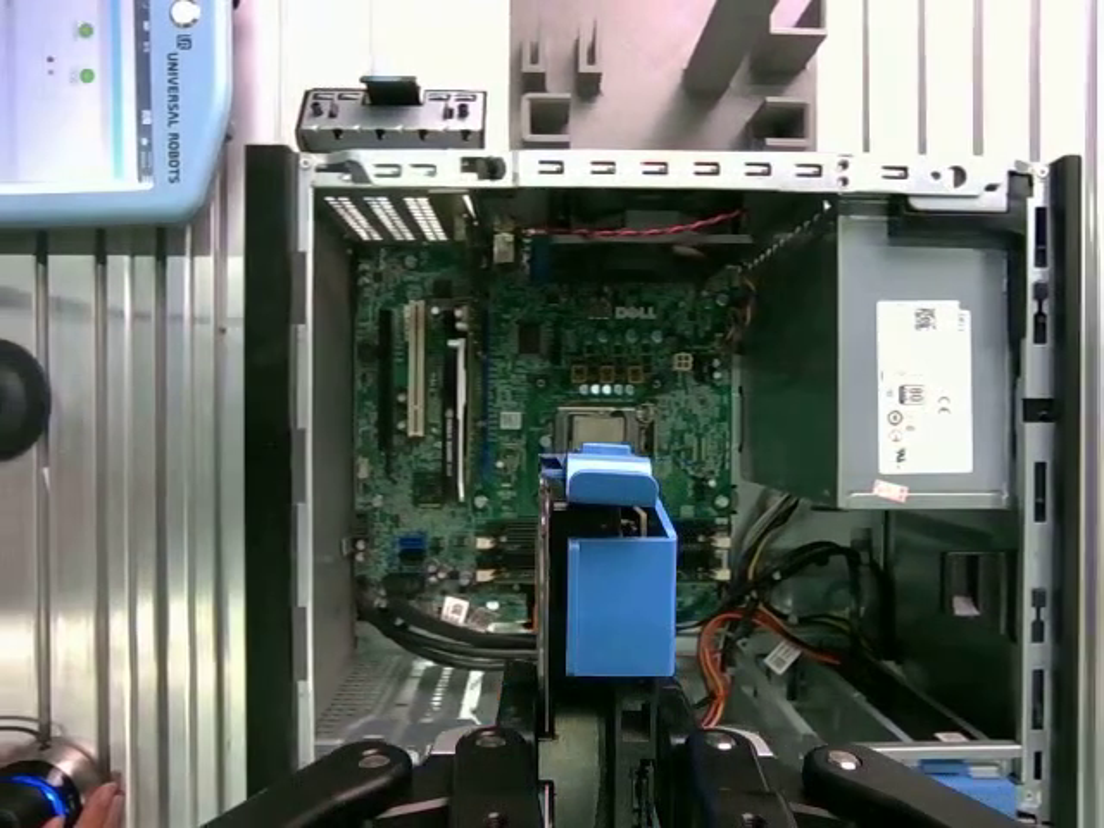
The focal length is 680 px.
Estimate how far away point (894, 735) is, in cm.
32.4
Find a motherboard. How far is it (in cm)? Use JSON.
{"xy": [495, 366], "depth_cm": 44.1}
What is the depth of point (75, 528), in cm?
45.2
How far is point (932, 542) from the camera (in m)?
0.401
